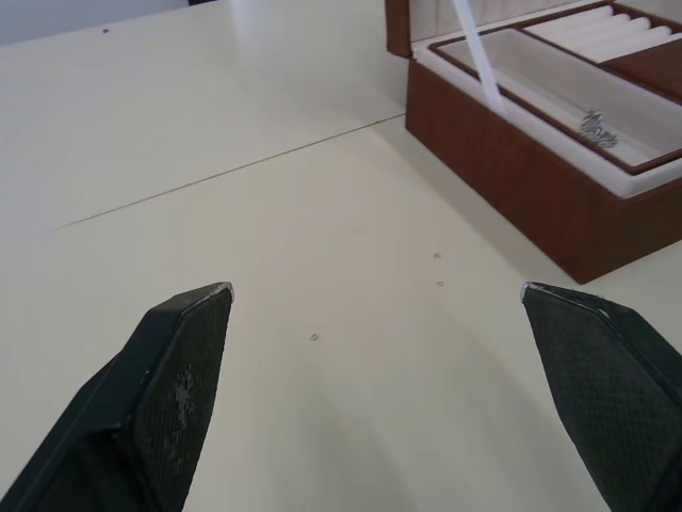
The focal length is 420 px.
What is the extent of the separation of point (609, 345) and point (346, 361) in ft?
0.397

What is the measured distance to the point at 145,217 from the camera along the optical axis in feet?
0.849

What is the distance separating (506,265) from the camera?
0.214 m

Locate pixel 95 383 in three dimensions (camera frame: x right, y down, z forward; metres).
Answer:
(-0.036, 0.019, 0.061)

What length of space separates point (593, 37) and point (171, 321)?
31.4cm

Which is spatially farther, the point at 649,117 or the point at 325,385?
the point at 649,117

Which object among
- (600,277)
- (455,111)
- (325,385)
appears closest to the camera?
(325,385)

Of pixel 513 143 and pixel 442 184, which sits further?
pixel 442 184

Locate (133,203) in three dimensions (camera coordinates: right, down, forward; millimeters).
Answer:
(-134, -34, 269)

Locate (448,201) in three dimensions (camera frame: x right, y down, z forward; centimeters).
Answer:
(6.3, -3.3, 25.1)

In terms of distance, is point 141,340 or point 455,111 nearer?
point 141,340

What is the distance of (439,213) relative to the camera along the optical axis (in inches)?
9.58

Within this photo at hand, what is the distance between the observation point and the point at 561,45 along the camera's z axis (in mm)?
264

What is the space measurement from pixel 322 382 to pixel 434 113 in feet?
0.610

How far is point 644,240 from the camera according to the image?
0.198m

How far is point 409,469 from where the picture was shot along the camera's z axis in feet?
0.484

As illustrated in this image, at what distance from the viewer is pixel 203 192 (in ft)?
0.890

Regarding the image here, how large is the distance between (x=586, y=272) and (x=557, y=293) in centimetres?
13.2

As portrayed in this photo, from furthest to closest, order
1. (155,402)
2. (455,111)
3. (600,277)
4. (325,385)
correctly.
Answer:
(455,111), (600,277), (325,385), (155,402)

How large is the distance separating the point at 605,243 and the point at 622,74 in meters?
0.112

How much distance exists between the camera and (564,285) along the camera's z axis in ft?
0.663

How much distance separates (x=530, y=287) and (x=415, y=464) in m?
0.086

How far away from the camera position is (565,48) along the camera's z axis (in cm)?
26.1
